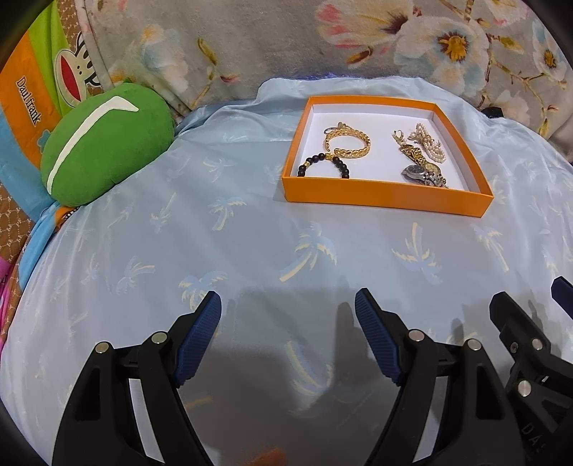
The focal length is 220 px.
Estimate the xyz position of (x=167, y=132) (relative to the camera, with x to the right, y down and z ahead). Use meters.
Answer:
(-0.254, -0.213, 0.387)

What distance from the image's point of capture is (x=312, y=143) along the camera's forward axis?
26.2 cm

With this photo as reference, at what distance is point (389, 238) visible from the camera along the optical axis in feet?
0.53

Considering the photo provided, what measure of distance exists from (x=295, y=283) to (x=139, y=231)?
0.19 m

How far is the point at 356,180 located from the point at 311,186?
3.9 centimetres

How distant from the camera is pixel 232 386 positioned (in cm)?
10.3

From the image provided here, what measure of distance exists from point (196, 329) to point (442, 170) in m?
0.27

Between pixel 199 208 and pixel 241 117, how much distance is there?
0.725ft

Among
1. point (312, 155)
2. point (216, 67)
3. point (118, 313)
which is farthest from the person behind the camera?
point (216, 67)

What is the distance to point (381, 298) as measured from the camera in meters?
0.13

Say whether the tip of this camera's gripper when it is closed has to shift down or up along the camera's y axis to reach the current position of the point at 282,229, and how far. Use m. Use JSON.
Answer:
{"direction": "up", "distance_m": 0.037}

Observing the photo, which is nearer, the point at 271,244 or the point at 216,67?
the point at 271,244

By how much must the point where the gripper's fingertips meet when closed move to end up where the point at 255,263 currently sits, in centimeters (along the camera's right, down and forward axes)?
(-2.3, -1.2, 3.3)

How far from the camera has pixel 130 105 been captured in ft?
1.07

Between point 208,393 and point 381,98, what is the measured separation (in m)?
0.39

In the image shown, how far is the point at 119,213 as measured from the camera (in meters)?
0.25

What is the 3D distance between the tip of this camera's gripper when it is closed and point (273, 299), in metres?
0.02

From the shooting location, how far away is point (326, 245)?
16.6 cm

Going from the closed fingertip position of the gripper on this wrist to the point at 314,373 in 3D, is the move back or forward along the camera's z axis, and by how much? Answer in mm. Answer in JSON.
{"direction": "back", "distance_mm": 26}

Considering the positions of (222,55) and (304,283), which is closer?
(304,283)

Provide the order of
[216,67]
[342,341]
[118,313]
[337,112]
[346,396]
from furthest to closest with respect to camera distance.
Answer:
[216,67] → [337,112] → [118,313] → [342,341] → [346,396]

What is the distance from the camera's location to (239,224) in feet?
0.64

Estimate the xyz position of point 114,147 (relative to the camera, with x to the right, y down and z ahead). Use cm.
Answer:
(-33.7, -16.7, 30.9)

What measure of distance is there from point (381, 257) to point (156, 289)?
181mm

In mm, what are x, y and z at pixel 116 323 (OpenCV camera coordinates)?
(-147, 78, 136)

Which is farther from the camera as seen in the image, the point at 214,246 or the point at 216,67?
the point at 216,67

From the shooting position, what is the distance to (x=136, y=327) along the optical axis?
133mm
